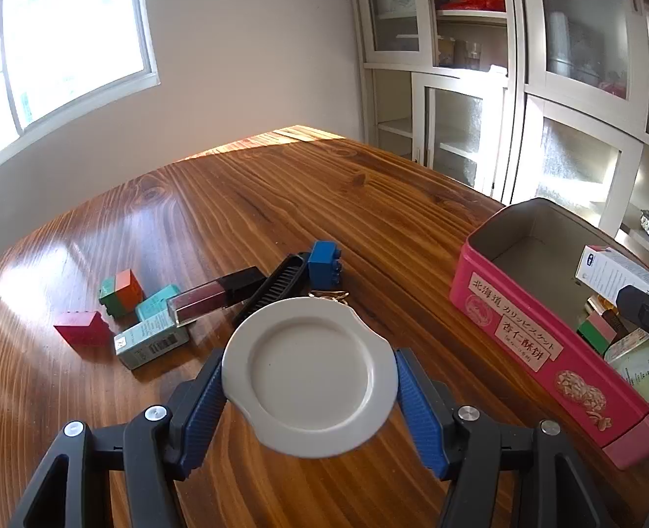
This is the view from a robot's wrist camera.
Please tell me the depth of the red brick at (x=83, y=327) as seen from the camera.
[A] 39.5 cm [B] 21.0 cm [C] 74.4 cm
B
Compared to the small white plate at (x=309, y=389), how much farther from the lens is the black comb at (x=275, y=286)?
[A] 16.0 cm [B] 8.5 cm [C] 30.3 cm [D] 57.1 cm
A
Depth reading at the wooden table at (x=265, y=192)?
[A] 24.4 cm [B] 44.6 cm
B
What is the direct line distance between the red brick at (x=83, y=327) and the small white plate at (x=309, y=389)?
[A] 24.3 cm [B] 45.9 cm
A
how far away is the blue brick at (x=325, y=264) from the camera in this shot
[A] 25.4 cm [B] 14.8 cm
A
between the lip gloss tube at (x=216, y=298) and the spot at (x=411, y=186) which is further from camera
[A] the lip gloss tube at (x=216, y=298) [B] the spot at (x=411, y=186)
B
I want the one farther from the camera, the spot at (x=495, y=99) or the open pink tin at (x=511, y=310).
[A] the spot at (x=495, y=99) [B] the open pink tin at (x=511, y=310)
A
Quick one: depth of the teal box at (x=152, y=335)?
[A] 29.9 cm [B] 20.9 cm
B
